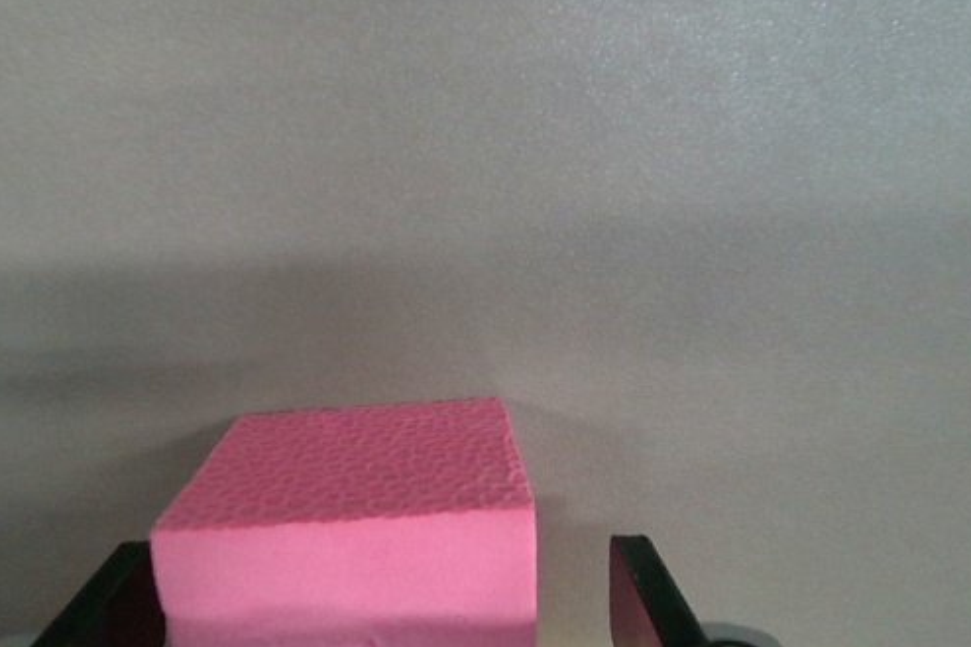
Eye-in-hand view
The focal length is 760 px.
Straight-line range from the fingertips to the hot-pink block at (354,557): 5.2 centimeters.
